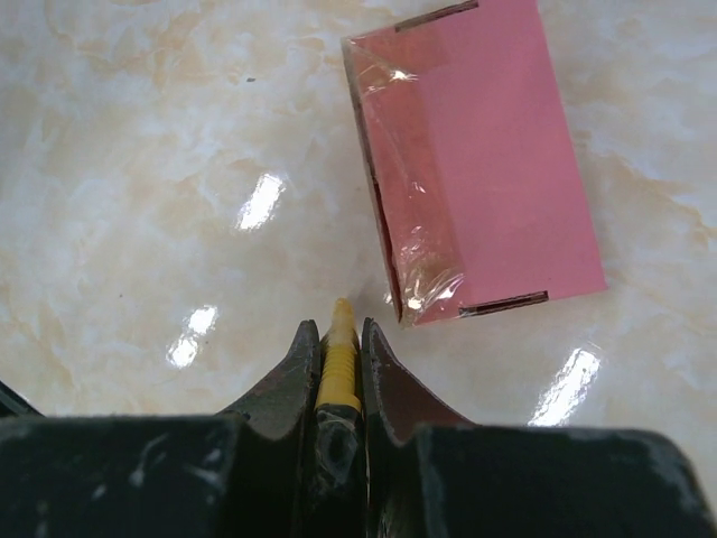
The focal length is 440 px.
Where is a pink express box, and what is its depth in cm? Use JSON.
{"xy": [482, 206], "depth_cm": 17.7}
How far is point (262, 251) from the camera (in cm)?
22.3
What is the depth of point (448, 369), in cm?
20.3
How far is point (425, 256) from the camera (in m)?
0.180
